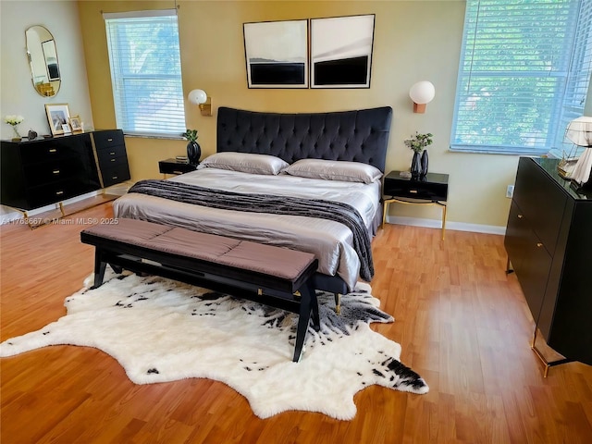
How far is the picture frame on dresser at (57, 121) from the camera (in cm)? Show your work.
Opposite edges: (57, 103), (57, 135)
Actual size ≈ 35.4 cm
Apparent size = 135 - 103 = 32 px
Focal length ≈ 400 px
Depth = focal length * actual size / apparent size = 400 * 35.4 / 32 = 442.5 cm
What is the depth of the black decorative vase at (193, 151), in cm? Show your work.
Opposite edges: (193, 141), (194, 165)
Actual size ≈ 26.4 cm
Apparent size = sqrt((194 - 193)^2 + (165 - 141)^2) = 24 px
Depth = focal length * actual size / apparent size = 400 * 26.4 / 24 = 440.0 cm
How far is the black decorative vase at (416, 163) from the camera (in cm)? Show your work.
Opposite edges: (416, 151), (416, 178)
Actual size ≈ 24.9 cm
Apparent size = 178 - 151 = 27 px
Depth = focal length * actual size / apparent size = 400 * 24.9 / 27 = 368.9 cm
